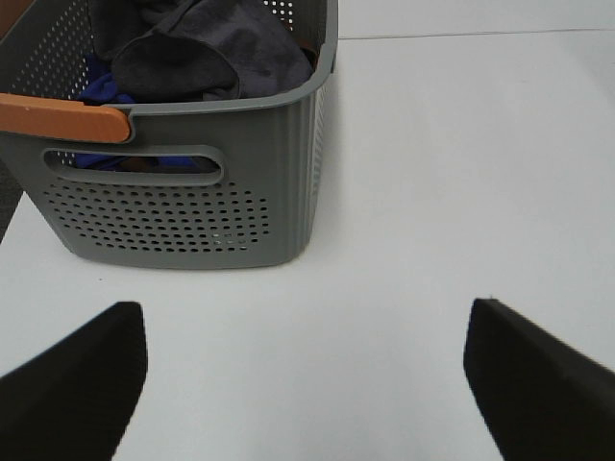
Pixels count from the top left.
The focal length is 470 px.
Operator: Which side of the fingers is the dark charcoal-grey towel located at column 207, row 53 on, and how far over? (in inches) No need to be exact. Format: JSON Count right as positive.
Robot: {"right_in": -3}
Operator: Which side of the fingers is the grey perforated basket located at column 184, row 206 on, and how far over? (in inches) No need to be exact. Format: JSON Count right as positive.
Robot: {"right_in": -3}
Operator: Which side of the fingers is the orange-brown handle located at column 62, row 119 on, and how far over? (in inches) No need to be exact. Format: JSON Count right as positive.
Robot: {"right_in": -6}
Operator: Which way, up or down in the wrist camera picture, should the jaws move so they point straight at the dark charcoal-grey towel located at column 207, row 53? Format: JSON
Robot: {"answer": "up"}
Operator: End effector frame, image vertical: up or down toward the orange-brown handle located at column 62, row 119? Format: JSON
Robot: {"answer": "up"}
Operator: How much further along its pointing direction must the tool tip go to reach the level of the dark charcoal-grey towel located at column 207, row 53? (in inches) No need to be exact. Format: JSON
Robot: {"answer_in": 14}
